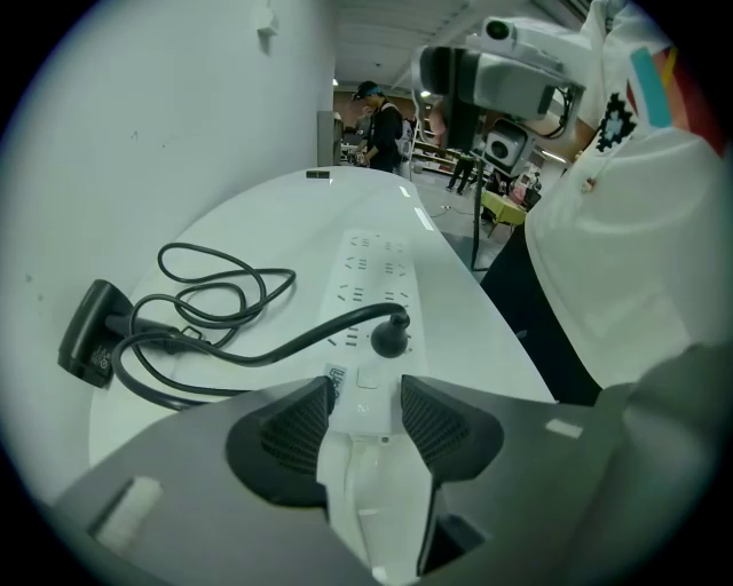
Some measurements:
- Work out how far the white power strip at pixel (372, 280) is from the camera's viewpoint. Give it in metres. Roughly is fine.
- I'd say 0.19 m.
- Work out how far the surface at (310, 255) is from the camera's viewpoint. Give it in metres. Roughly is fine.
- I'd say 0.22 m.
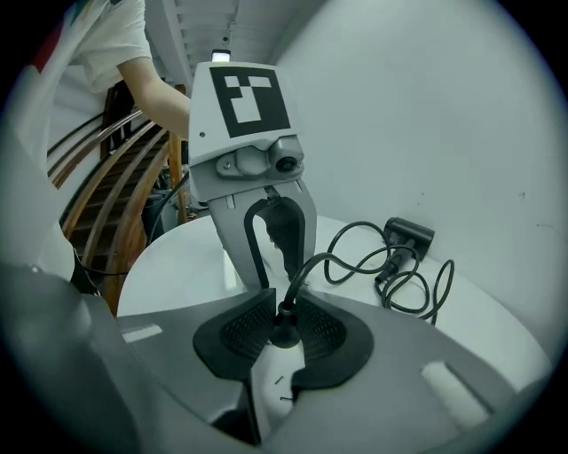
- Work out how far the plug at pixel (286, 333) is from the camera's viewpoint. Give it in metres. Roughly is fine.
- I'd say 0.07 m.
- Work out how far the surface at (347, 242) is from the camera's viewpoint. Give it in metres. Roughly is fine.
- I'd say 0.32 m.
